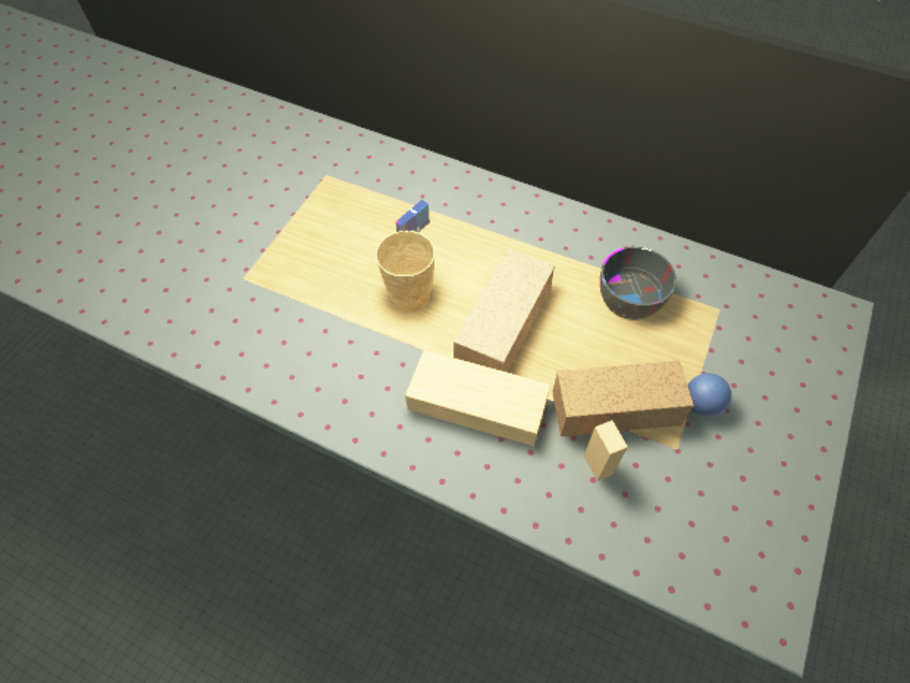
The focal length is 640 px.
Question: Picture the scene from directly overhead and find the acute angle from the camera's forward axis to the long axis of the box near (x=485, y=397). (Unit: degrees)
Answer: 70°

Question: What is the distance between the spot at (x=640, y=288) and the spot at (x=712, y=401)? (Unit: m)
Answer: 0.220 m

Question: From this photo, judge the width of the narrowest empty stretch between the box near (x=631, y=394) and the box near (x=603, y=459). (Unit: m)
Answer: 0.023 m

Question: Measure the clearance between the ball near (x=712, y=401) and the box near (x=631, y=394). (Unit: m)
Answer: 0.008 m

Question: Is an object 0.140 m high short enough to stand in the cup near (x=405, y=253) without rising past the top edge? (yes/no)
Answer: no

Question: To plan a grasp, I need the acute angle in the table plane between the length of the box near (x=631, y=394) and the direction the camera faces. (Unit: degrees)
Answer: 86°

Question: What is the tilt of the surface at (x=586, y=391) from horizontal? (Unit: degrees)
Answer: 0°

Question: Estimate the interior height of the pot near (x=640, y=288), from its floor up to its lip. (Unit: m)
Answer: 0.048 m

